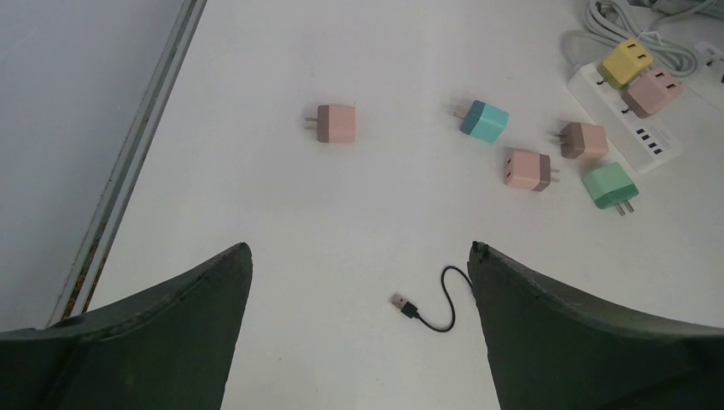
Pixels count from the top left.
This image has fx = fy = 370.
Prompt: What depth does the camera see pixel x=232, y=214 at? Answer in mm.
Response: 418

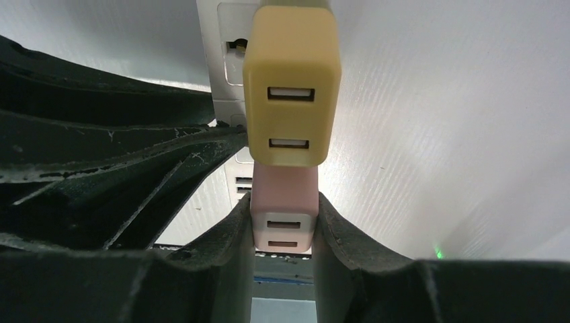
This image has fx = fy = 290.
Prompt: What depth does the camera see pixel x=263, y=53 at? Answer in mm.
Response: 72

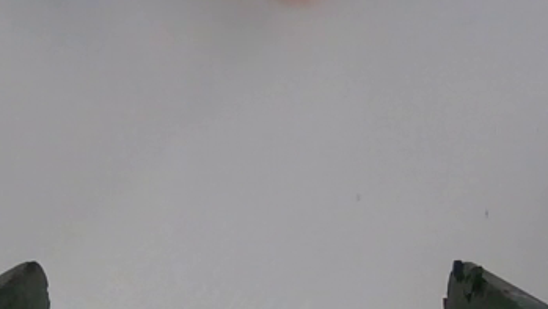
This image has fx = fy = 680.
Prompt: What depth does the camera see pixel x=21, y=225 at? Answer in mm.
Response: 216

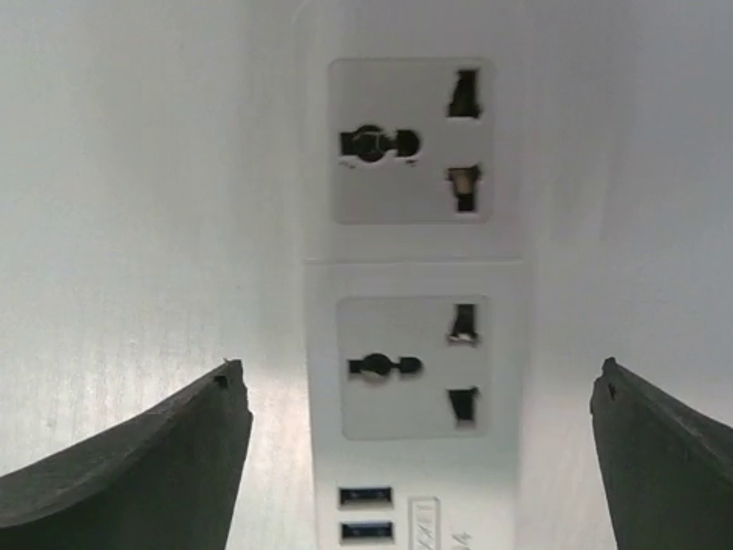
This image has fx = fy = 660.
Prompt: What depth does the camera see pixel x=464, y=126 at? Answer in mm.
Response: 135

